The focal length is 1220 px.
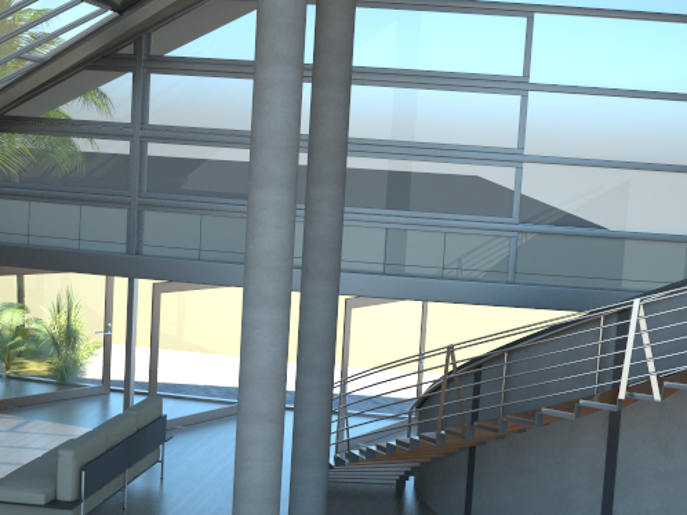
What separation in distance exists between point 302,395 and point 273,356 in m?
2.43

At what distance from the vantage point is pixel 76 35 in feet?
48.6

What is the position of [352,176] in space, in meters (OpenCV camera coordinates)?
(0.12, -1.04, 15.74)

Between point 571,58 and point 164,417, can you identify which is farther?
point 571,58

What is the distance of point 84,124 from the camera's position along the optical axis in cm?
1647

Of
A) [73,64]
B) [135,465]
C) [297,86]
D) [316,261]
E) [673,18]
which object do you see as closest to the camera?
[297,86]

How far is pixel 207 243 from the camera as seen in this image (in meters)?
16.2

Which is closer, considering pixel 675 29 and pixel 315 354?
pixel 315 354

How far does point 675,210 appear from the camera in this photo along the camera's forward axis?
1545cm

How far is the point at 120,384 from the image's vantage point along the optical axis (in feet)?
62.5

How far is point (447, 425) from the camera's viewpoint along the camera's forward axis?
12784mm

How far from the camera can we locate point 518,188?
15474 mm

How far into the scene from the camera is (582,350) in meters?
11.1

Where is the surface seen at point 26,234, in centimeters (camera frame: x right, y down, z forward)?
(-426, -31, 1684)

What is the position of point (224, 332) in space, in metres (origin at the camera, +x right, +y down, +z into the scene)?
(-1.65, 1.04, 17.08)

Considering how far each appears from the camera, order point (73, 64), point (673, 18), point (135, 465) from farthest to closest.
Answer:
point (73, 64) → point (673, 18) → point (135, 465)

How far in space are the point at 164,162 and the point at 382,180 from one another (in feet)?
9.49

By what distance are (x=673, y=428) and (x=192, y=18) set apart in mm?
8563

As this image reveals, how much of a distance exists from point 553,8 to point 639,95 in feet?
5.01

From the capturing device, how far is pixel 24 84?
617 inches

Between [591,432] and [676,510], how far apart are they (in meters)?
1.03

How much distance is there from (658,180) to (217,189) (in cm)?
568

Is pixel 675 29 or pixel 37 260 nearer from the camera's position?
pixel 675 29
